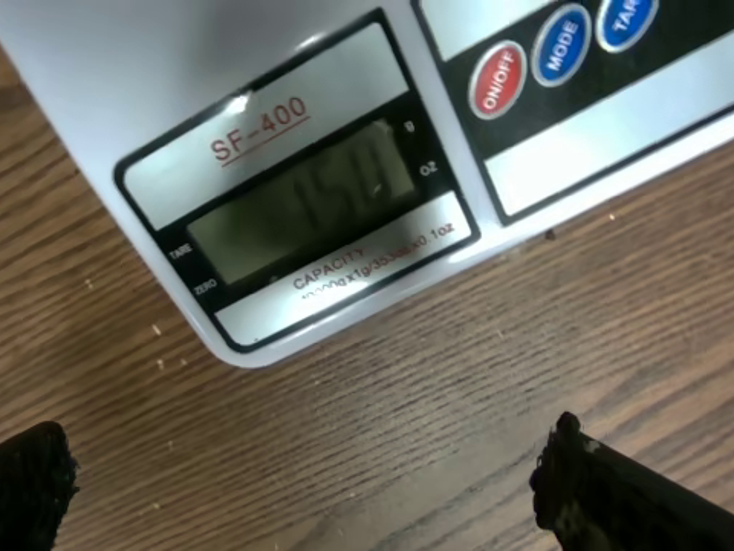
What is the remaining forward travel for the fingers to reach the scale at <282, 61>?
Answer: about 4.1 centimeters
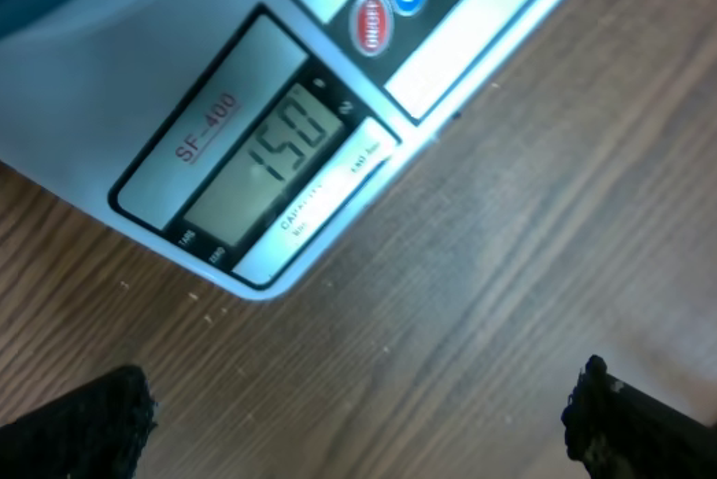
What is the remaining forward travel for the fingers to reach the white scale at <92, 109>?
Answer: about 4.1 centimeters
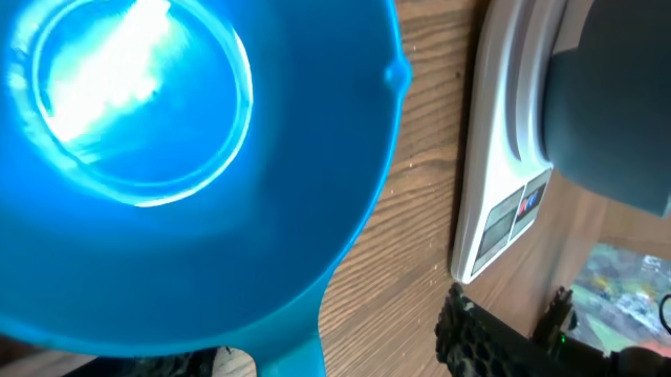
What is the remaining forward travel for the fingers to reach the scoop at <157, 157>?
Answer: about 1.4 centimeters
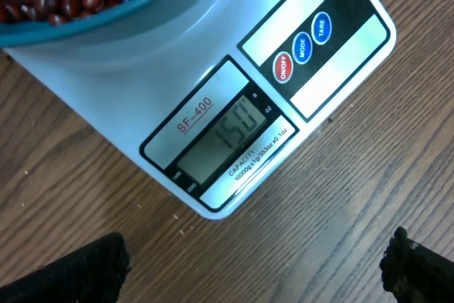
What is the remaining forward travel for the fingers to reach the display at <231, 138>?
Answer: about 6.5 centimeters
